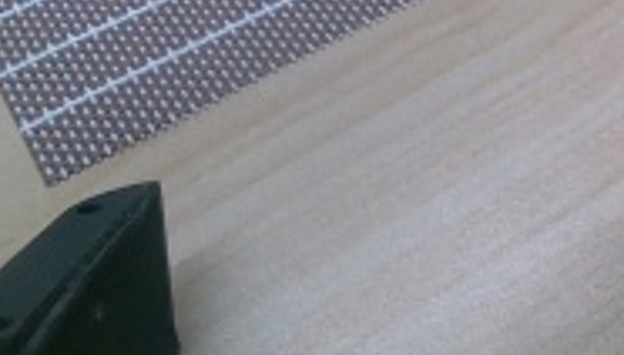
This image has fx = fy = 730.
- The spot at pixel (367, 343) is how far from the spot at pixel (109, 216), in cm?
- 4.2 centimeters
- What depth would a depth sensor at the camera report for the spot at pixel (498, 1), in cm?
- 13.3 centimeters
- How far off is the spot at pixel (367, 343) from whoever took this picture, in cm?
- 10.4 centimeters
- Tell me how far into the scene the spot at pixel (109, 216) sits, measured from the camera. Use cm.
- 8.3 centimeters
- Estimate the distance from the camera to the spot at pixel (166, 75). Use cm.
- 12.9 centimeters
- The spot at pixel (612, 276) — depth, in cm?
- 10.6 centimeters
